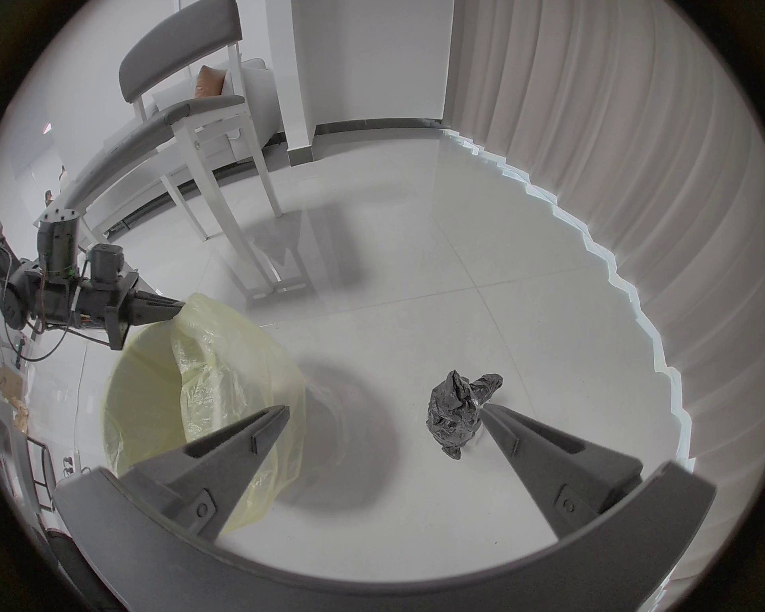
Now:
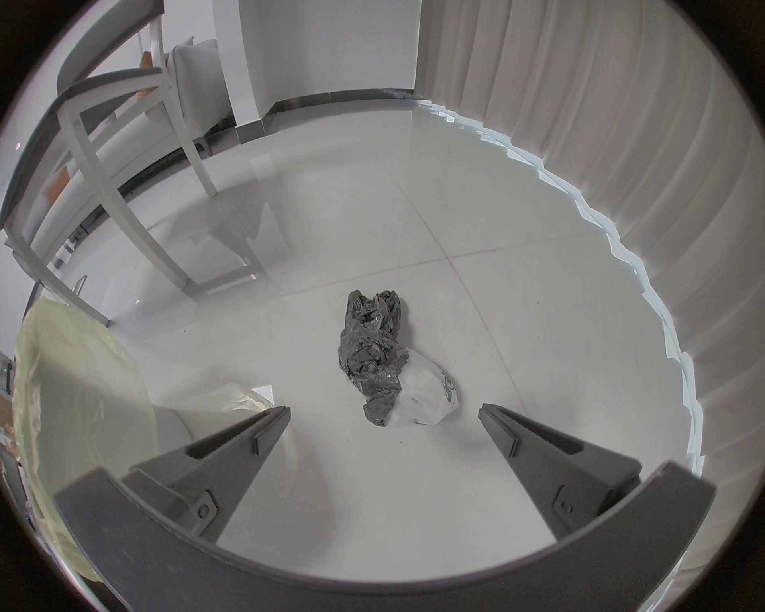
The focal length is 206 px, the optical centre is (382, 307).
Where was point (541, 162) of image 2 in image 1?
[555, 199]
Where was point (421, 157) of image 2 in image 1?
[454, 198]
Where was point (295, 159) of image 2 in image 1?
[349, 191]
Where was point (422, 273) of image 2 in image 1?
[459, 297]
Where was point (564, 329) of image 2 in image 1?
[558, 341]
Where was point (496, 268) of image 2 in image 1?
[510, 296]
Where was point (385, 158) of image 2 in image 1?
[425, 197]
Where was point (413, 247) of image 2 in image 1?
[453, 278]
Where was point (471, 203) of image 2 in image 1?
[494, 242]
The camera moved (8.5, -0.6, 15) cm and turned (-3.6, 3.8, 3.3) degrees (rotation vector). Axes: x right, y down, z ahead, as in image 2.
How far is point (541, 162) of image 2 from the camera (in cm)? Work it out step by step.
Same point in image 1: (555, 199)
Lens distortion: too large to triangulate
Depth by eye ~ 63.7 cm
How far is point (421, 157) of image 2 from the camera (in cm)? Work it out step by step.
Same point in image 1: (454, 198)
Lens distortion: too large to triangulate
Depth by eye ~ 58.6 cm
